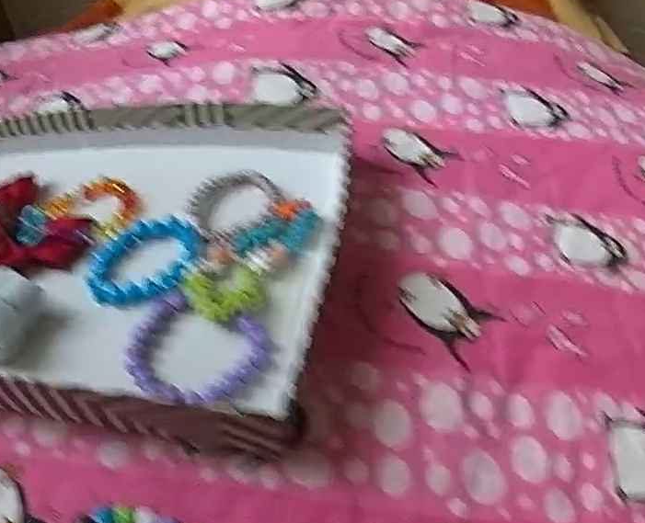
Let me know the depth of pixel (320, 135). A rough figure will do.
Seen from the camera, pixel (320, 135) lies at a depth of 37 centimeters.
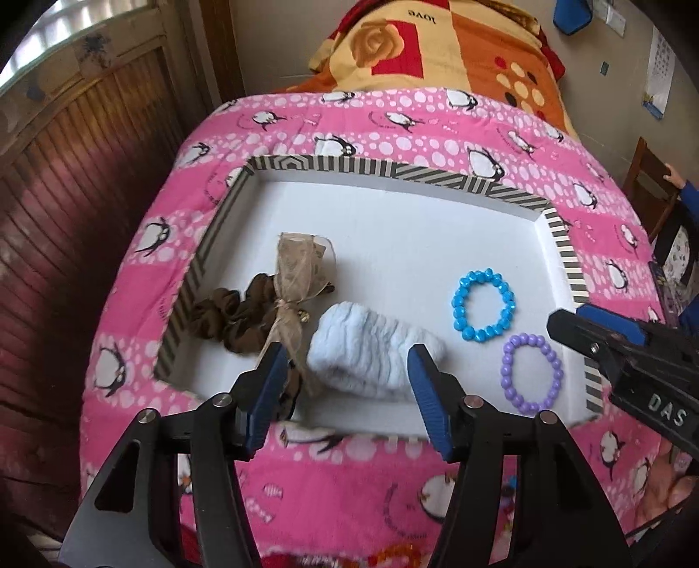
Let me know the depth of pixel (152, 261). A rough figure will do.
Seen from the camera, pixel (152, 261) lies at a depth of 21 centimeters.
